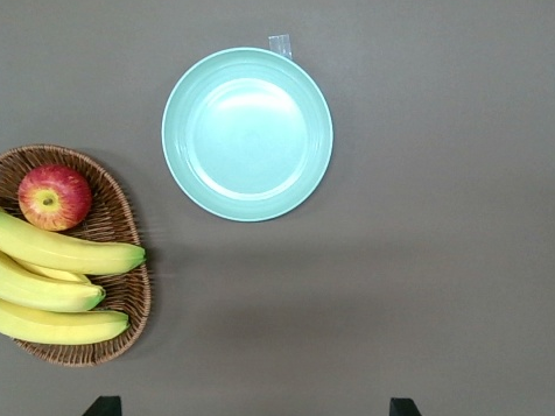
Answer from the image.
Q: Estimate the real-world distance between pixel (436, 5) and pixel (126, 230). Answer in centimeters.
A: Approximately 44.6 cm.
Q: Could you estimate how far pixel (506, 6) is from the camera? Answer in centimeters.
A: 52.3 cm.
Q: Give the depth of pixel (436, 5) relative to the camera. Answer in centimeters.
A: That's 52.5 cm.
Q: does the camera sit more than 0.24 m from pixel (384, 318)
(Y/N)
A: Y
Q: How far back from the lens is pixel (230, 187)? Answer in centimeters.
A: 55.1 cm or so.
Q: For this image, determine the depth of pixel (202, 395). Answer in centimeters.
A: The camera is 59.7 cm from pixel (202, 395).
